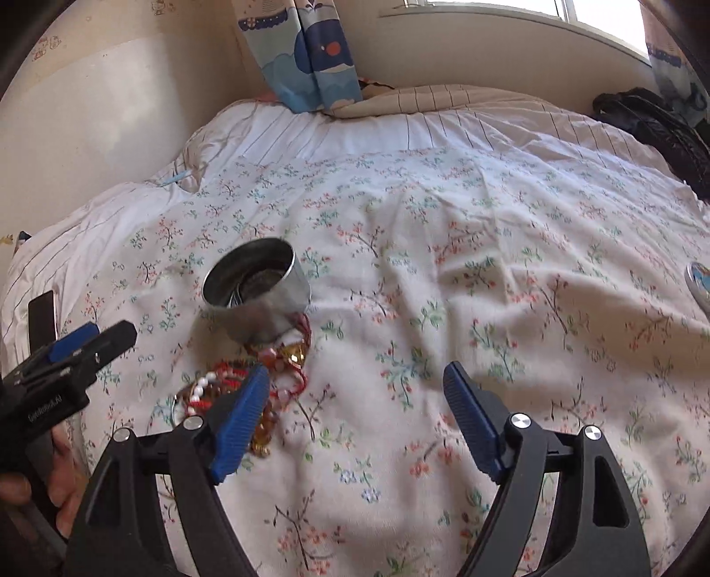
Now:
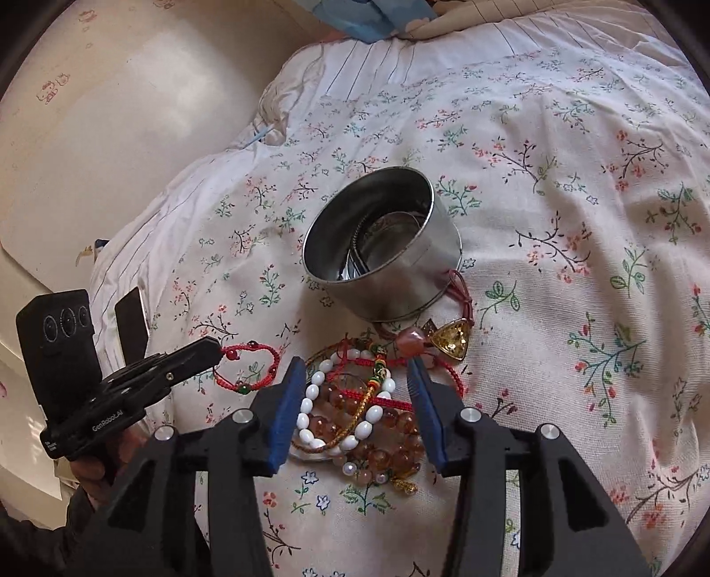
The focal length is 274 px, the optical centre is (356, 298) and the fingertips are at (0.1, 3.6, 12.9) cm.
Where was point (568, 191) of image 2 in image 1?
[395, 264]
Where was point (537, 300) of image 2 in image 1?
[356, 333]
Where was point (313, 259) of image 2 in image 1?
[209, 294]
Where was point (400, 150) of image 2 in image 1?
[285, 223]
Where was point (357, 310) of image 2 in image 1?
[234, 335]
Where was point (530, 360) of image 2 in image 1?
[348, 369]
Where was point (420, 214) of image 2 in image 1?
[284, 273]
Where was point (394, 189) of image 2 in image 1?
[272, 253]
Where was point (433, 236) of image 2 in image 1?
[290, 290]
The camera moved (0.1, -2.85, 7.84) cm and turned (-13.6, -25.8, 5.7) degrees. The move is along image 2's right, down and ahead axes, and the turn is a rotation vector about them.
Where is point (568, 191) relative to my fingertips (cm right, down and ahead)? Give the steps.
Same point in image 1: (395, 264)
Lens distortion: too large to triangulate
Estimated depth ~ 12.9 cm
Right of the camera ~ 13.9 cm
Down from the camera ~ -7.0 cm
From the fingertips = (right, down, depth) - fingertips = (13.9, -7.0, 12.9) - (0.1, 3.6, 12.9) = (13.8, -10.6, 0.0) cm
Would the fingertips close on that exact spot? no
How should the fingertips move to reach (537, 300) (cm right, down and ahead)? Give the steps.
Same point in image 1: (356, 333)
Lens distortion: too large to triangulate
Estimated depth ~ 12.3 cm
Right of the camera ~ 9.7 cm
Down from the camera ~ 0.1 cm
From the fingertips = (right, down, depth) - fingertips = (9.7, 0.1, 12.3) - (0.1, 3.6, 12.9) = (9.6, -3.5, -0.6) cm
Would the fingertips close on that exact spot? no
